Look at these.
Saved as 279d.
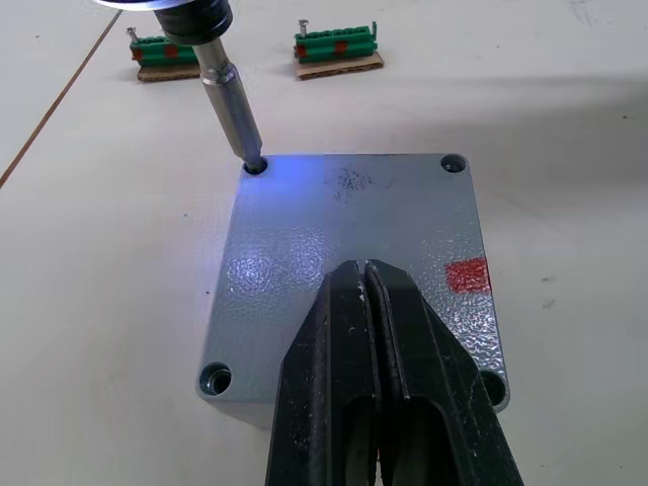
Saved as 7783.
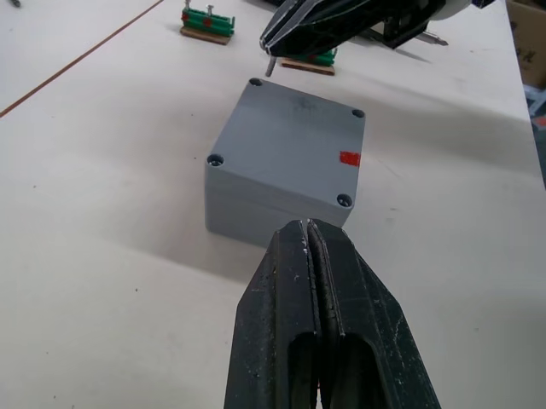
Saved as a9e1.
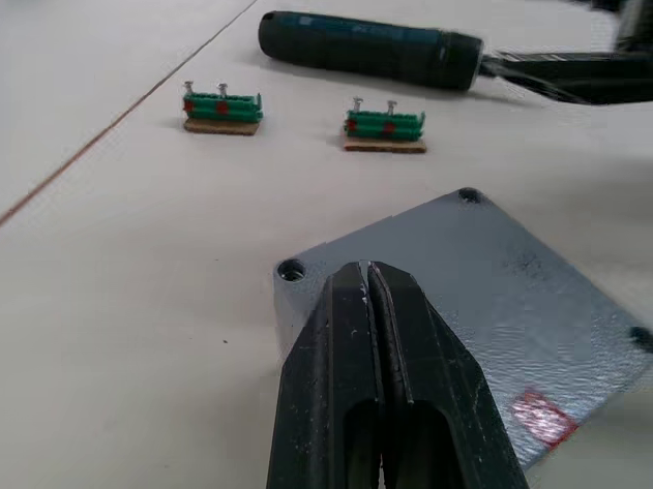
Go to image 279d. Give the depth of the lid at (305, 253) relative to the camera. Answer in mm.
108 millimeters.
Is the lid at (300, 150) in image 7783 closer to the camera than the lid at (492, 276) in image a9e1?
No.
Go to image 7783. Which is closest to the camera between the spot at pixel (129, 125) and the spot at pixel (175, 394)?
The spot at pixel (175, 394).
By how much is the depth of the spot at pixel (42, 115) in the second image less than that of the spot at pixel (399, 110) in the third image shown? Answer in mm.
62 millimeters.
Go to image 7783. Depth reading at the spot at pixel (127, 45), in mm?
285 millimeters.
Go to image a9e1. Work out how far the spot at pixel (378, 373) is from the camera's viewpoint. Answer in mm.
64 millimeters.
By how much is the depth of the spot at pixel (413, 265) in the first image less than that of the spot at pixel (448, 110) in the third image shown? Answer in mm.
184 millimeters.
